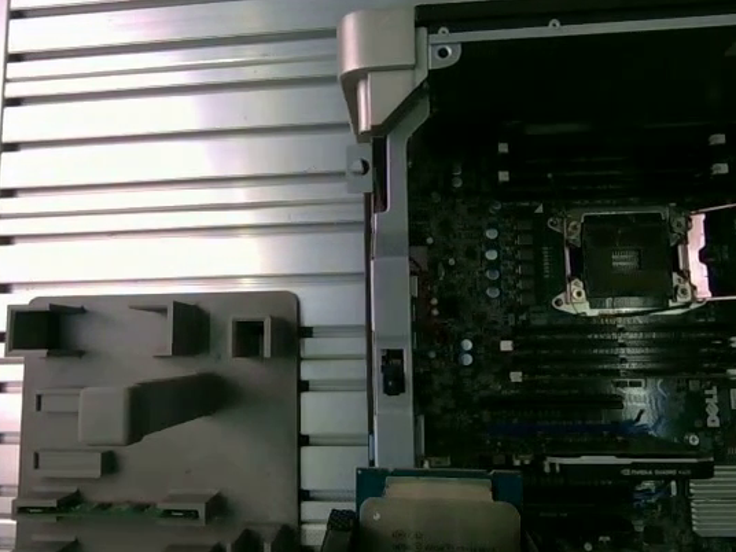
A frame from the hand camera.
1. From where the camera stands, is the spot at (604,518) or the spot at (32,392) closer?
the spot at (604,518)
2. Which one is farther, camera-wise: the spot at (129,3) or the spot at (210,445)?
the spot at (129,3)
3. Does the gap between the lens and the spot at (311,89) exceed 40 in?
no
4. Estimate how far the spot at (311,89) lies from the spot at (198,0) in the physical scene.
approx. 5.1 in
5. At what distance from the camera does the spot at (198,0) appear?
approx. 17.8 in
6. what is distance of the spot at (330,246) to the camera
approx. 16.4 in
